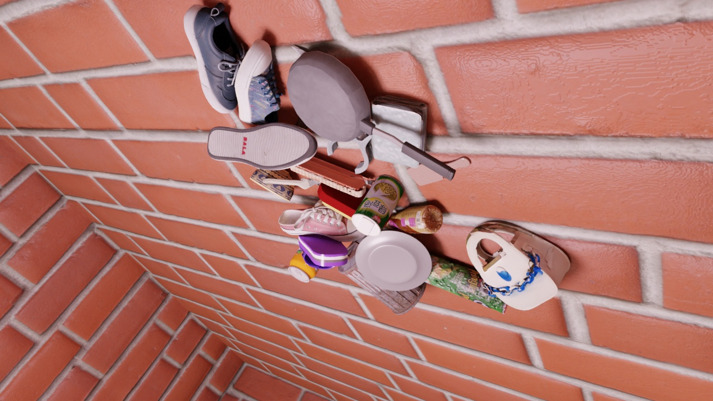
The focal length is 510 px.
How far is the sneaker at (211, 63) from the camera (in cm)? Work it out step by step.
Opposite edges: (200, 4), (232, 111)
Actual size across the line of sight ≈ 21.7 cm
Size in pixels = √((232 − 200)² + (111 − 4)²) = 112 px
Depth = focal length × actual size ÷ size in pixels = 510 × 21.7 ÷ 112 = 98.8 cm
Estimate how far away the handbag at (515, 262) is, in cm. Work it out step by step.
Opposite edges: (466, 240), (557, 290)
Actual size across the line of sight ≈ 21.4 cm
Size in pixels = √((557 − 466)² + (290 − 240)²) = 104 px
Depth = focal length × actual size ÷ size in pixels = 510 × 21.4 ÷ 104 = 104.9 cm
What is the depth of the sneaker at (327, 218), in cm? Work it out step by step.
Opposite edges: (278, 224), (365, 235)
Actual size across the line of sight ≈ 21.3 cm
Size in pixels = √((365 − 278)² + (235 − 224)²) = 88 px
Depth = focal length × actual size ÷ size in pixels = 510 × 21.3 ÷ 88 = 123.4 cm
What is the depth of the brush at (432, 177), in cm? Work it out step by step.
Opposite edges: (410, 177), (471, 162)
Actual size across the line of sight ≈ 11.8 cm
Size in pixels = √((471 − 410)² + (177 − 162)²) = 63 px
Depth = focal length × actual size ÷ size in pixels = 510 × 11.8 ÷ 63 = 95.5 cm
